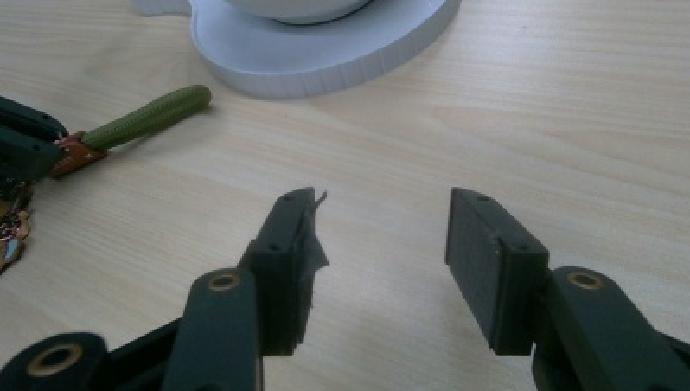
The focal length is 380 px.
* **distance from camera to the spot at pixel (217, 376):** 5 centimetres
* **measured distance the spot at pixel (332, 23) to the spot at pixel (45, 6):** 31 centimetres
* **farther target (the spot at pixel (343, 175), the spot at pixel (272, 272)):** The spot at pixel (343, 175)
